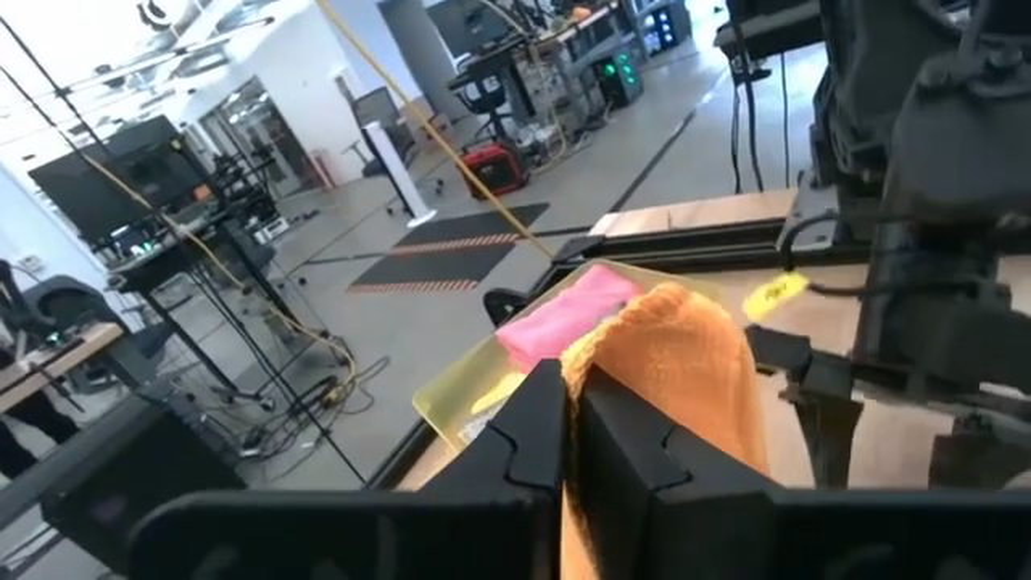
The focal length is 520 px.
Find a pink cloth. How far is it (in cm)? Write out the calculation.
Location: (538, 337)
Opposite edges: (510, 355), (623, 278)
Apparent size = √((623 − 510)² + (355 − 278)²) = 137 px
Real size ≈ 13.6 cm
Distance = focal length × real size ÷ apparent size = 520 × 13.6 ÷ 137 = 51.6 cm
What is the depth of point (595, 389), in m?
0.09
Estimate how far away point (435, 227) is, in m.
4.20
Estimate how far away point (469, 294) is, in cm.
296.9
